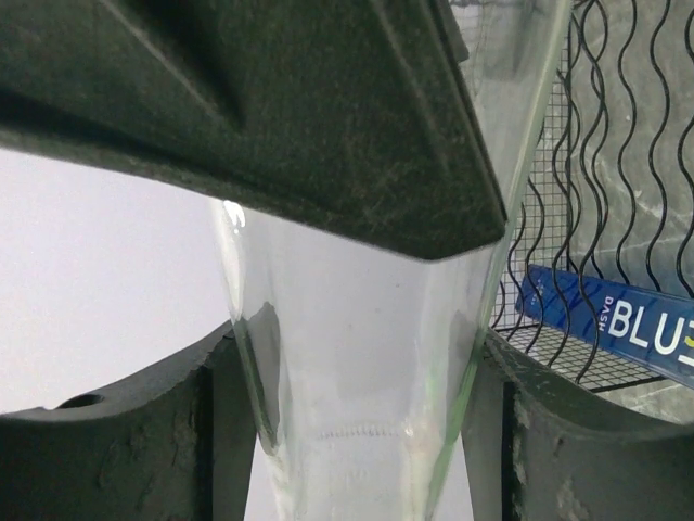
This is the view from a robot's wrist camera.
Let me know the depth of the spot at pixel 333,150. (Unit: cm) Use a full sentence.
The spot at pixel 333,150 appears at a camera distance of 5.6 cm.
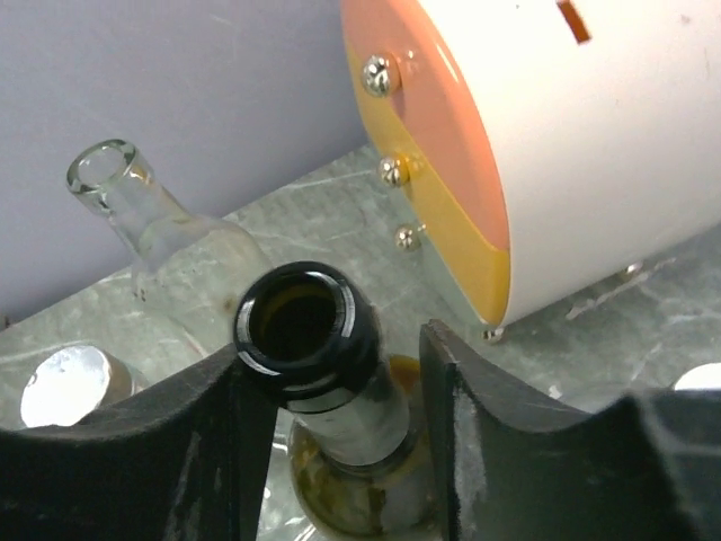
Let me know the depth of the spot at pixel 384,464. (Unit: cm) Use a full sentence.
The spot at pixel 384,464 appears at a camera distance of 14.1 cm.
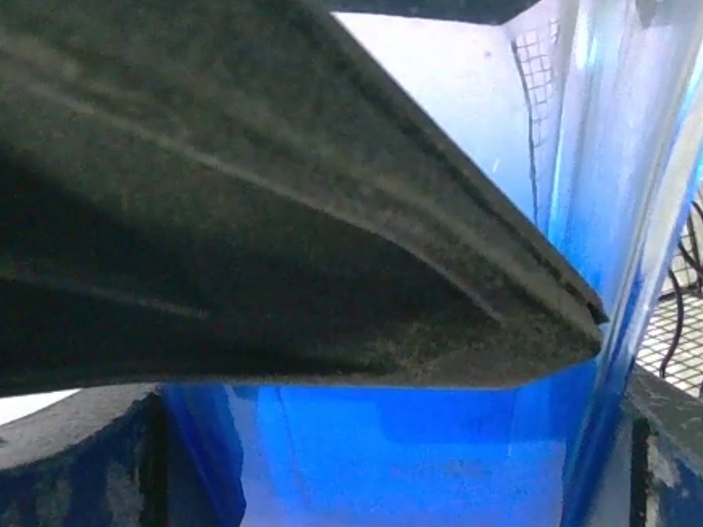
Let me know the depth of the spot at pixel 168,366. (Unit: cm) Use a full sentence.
The spot at pixel 168,366 appears at a camera distance of 6.6 cm.
